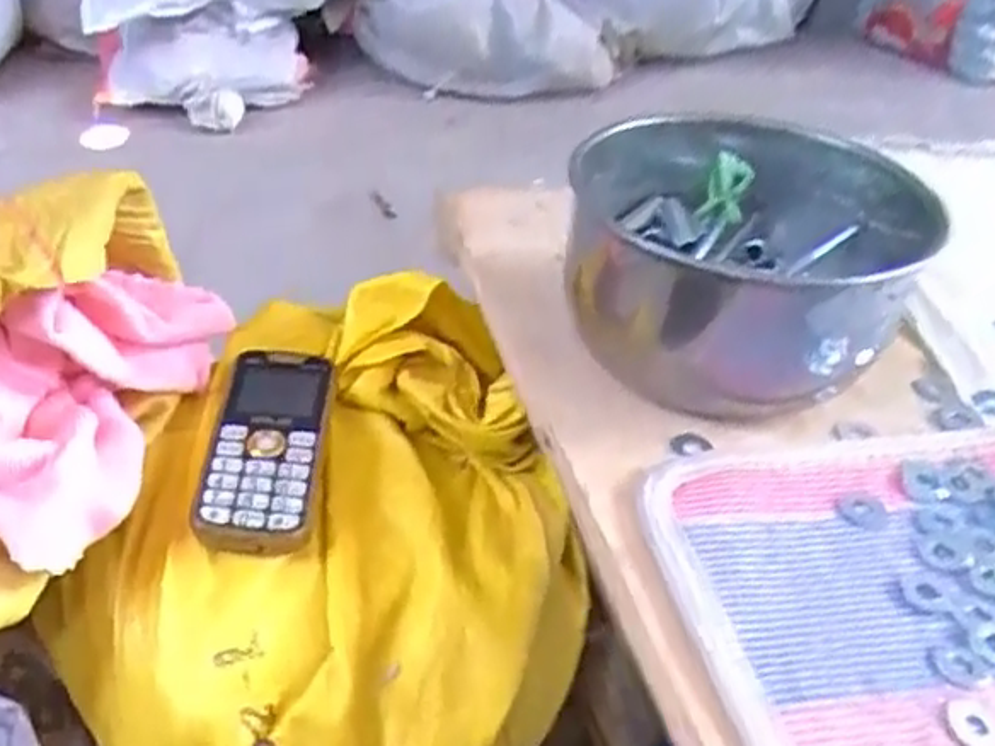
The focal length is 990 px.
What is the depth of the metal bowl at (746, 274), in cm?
50.2
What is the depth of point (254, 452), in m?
0.502
